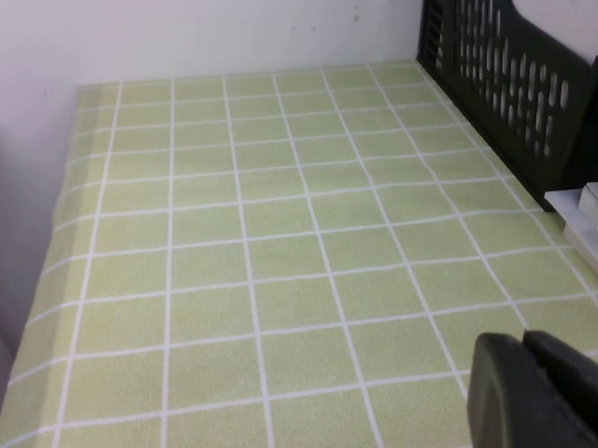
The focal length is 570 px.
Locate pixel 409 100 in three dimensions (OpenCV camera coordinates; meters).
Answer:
(0.101, -0.120, 0.528)

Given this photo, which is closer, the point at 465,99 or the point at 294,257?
the point at 294,257

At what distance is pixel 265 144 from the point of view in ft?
1.552

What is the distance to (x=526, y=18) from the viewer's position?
0.390 m

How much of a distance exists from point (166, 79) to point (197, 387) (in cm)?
36.8

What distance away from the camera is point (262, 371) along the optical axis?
0.297 metres

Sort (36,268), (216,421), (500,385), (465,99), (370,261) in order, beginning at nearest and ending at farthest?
(500,385) → (216,421) → (370,261) → (465,99) → (36,268)

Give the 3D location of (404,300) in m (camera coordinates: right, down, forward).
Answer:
(0.061, 0.042, 0.334)

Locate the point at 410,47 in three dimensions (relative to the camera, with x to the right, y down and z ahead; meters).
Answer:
(0.114, -0.190, 0.593)

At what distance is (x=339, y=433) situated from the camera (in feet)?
0.883

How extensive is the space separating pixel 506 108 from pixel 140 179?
283mm

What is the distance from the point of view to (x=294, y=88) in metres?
0.551

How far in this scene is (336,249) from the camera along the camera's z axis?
0.368 metres

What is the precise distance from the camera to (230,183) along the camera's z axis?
43.0 centimetres

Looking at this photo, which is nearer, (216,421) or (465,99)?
(216,421)

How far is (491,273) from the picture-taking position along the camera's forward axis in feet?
1.149

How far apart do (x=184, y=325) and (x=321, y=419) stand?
9.6 centimetres

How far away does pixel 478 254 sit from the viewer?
363 millimetres

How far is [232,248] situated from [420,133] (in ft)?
0.677

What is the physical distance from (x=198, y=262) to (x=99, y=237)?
2.93 inches

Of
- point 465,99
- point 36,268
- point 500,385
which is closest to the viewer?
point 500,385

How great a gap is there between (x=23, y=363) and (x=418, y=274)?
0.229 meters

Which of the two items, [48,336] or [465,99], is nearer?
[48,336]
